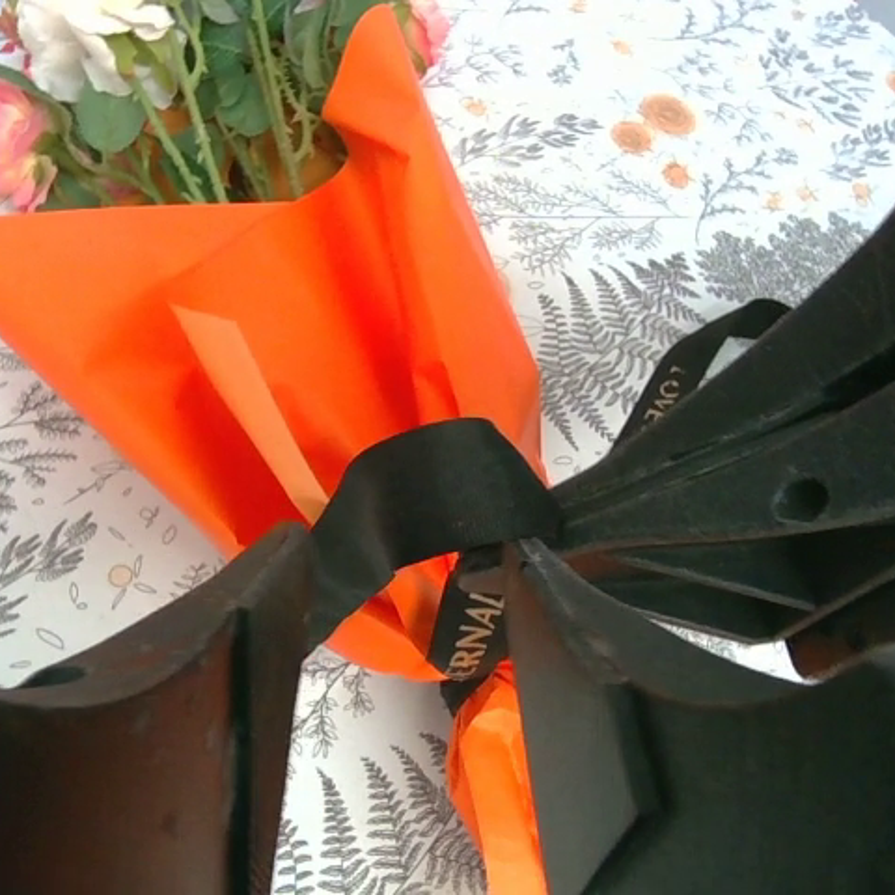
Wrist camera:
Toward the orange paper located at (140, 336), does the bouquet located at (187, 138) need to move up or down in the image? Answer: down
Looking at the picture, are the fingertips to the right or to the left of the orange paper located at (140, 336)? Answer: right
If the gripper wants to line up with the bouquet, which way should it move laterally? Answer: left
